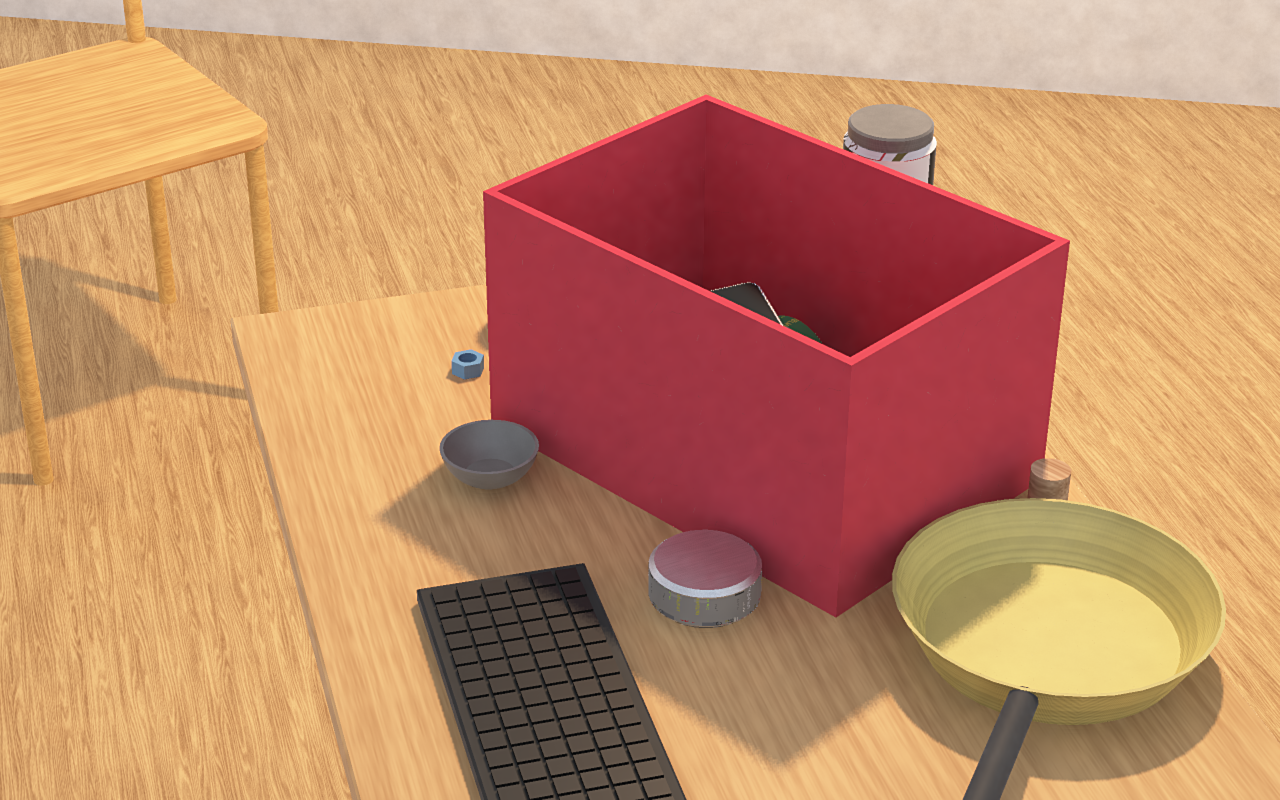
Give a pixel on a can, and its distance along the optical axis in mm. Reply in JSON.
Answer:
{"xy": [705, 578], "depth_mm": 1707}

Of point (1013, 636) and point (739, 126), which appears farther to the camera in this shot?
point (739, 126)

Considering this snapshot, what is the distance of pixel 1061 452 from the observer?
3421 millimetres

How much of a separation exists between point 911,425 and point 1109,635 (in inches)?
8.38

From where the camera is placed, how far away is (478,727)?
159.0 centimetres

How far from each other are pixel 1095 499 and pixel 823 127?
1278 mm

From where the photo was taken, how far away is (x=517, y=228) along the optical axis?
1.82 metres

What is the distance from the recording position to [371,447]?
6.298 ft

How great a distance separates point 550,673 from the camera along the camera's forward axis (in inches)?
64.60

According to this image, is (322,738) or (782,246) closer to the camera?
(782,246)

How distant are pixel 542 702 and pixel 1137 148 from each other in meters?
2.94

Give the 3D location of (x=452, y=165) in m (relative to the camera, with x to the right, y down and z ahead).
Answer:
(-0.343, -0.429, 4.224)

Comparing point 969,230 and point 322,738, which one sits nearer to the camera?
point 969,230

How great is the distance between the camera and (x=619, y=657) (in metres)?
1.66

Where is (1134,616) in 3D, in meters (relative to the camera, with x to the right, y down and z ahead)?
(0.368, 0.161, 1.722)

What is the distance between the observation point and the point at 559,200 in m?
1.89

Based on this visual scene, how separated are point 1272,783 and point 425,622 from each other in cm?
61.2

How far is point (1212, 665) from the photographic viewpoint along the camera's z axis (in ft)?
5.51

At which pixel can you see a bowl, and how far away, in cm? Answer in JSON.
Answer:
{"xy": [489, 453], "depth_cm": 190.1}
